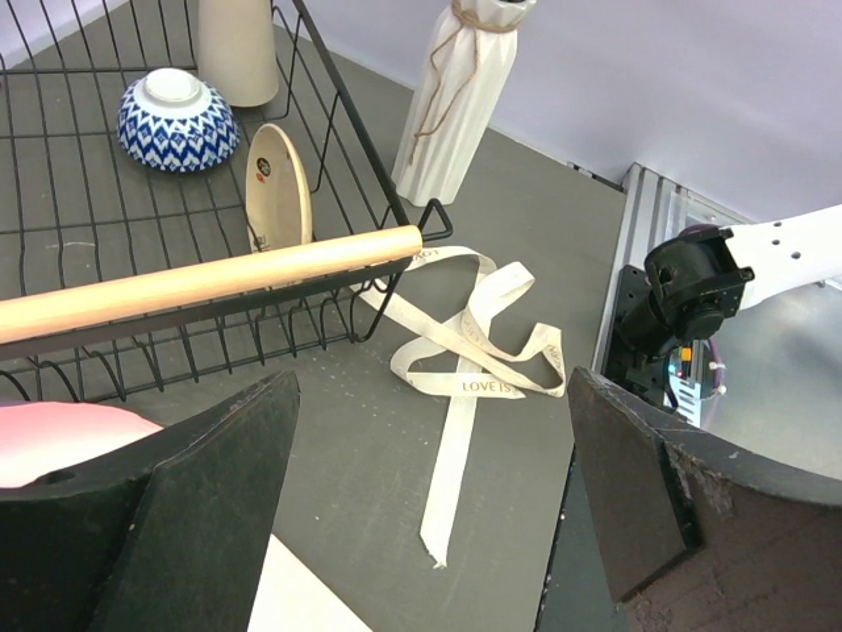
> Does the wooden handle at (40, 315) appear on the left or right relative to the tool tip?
left
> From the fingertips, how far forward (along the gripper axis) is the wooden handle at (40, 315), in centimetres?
roughly 6.5 cm
